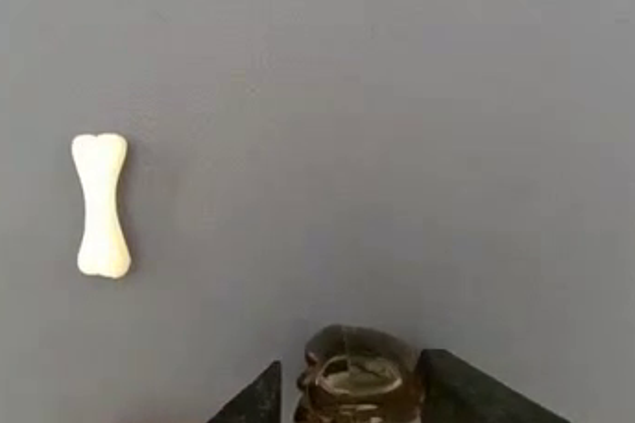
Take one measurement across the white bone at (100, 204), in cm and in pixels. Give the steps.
Real span: about 2.4 cm
Endpoints: (99, 135), (103, 276)
Apparent span = sqrt((103 - 99)^2 + (276 - 135)^2) = 141 px
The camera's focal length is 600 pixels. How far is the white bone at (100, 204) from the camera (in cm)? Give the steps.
Distance = focal length * real span / apparent span = 600 * 2.4 / 141 = 10.2 cm
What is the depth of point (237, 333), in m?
0.110
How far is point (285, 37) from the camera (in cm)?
10.2
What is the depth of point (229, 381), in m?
0.112
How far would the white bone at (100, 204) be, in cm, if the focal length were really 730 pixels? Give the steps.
Distance = focal length * real span / apparent span = 730 * 2.4 / 141 = 12.4 cm
